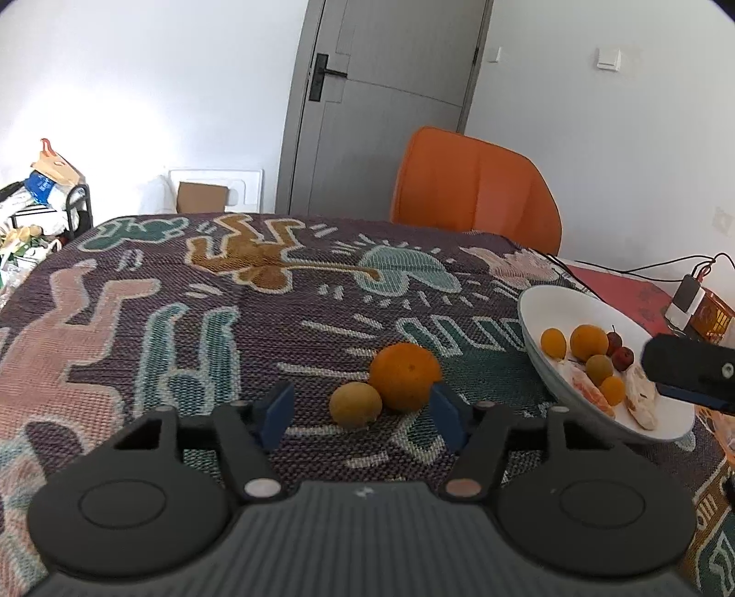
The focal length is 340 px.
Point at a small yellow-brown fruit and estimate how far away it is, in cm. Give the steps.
Pixel: (355, 404)
Edges: (330, 413), (380, 397)
Span in the image = √((380 − 330)² + (413 − 397)²) = 52 px
Physical span ≈ 2.8 cm
Depth = focal length × physical span ÷ span in the image = 340 × 2.8 ÷ 52 = 18.3 cm
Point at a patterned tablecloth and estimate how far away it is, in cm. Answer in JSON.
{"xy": [138, 322], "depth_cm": 20.9}
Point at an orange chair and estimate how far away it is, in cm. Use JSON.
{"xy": [478, 188], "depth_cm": 76.2}
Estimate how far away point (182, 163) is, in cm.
133.1
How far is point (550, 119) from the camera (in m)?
1.003
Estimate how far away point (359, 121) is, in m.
1.434
